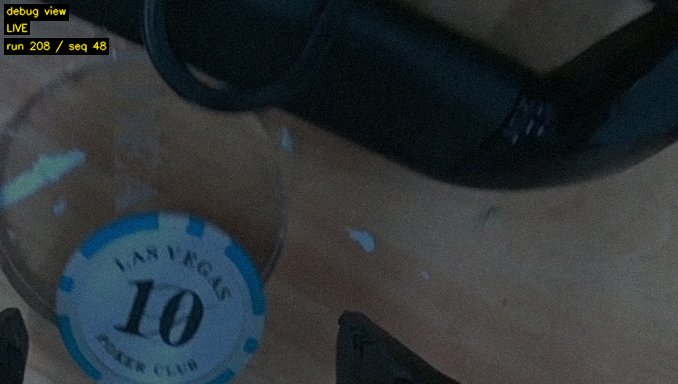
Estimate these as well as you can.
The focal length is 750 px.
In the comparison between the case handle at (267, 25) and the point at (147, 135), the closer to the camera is the case handle at (267, 25).
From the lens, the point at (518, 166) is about 131 millimetres away.
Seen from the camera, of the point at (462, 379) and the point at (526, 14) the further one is the point at (462, 379).
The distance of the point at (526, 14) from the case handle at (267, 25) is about 55 millimetres.
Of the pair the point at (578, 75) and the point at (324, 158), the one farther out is the point at (324, 158).
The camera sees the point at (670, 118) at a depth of 121 millimetres.
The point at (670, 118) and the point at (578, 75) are 15 millimetres apart.
